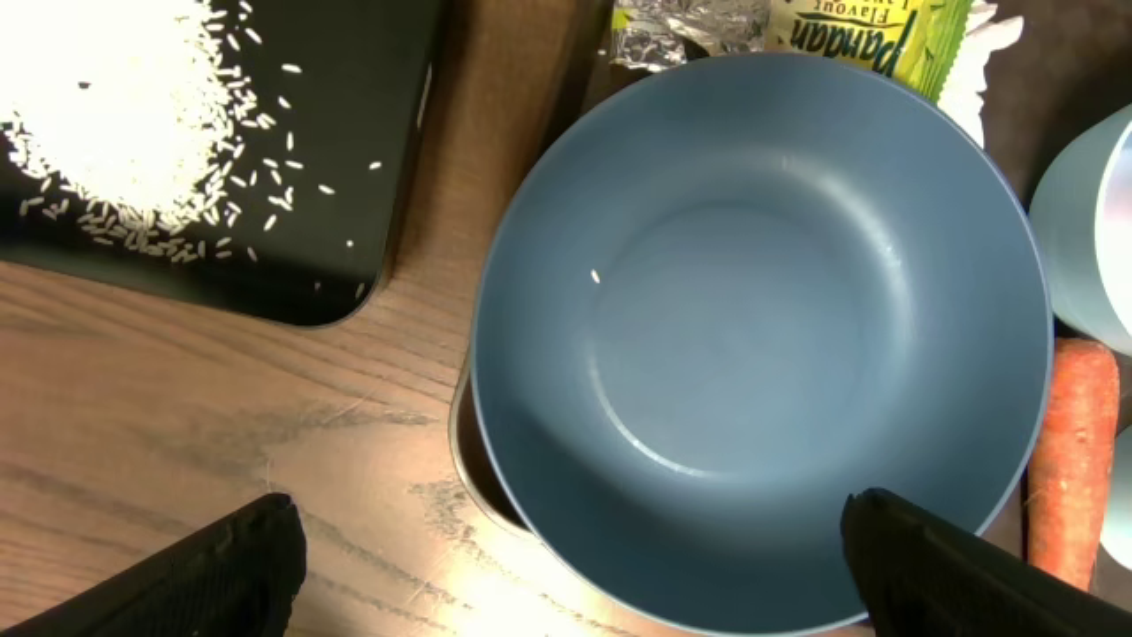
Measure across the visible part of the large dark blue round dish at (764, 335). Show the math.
Physical size ≈ 20.2 cm
Edges: (521, 511), (997, 170)
Apparent size = √((997 - 521)² + (511 - 170)²) = 586 px
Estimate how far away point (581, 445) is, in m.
0.236
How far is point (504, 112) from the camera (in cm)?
23.6
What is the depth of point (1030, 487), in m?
0.242
